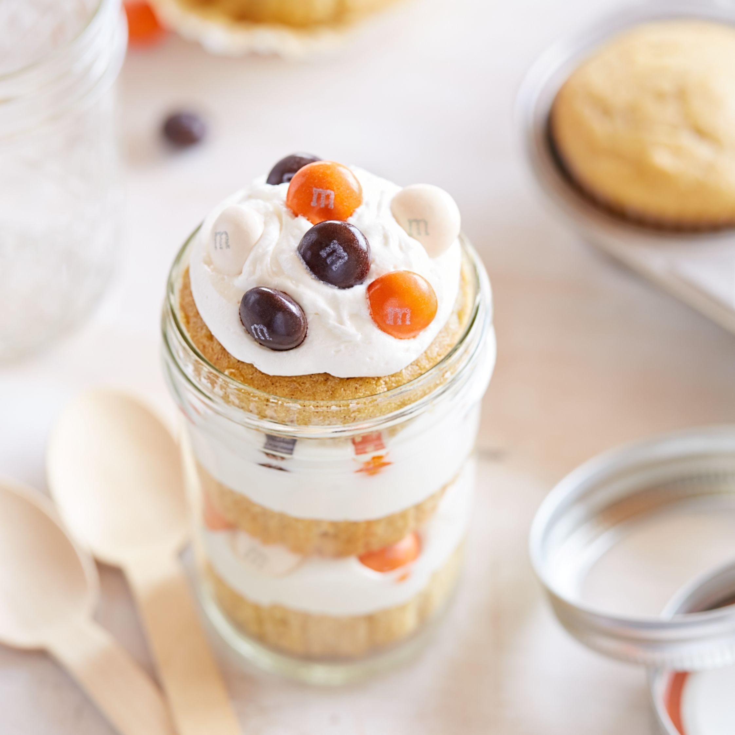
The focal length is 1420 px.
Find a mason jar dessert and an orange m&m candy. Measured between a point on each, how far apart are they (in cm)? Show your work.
Mason jar dessert: pixel (328, 408), depth ~ 28.4 cm
Orange m&m candy: pixel (324, 192), depth ~ 28.7 cm
Offset in the image plane ~ 4.4 cm
Depth offset = 28.7 - 28.4 = 0.3 cm
Distance = sqrt(offset in the image plane**2 + depth offset**2) = sqrt(4.4**2 + 0.3**2) = 4.4 cm
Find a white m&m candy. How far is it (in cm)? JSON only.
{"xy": [428, 216], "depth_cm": 29.0}
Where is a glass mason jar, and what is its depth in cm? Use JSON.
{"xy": [331, 501], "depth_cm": 30.1}
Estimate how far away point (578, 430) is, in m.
0.397
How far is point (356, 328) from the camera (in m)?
0.282
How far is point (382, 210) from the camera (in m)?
0.294
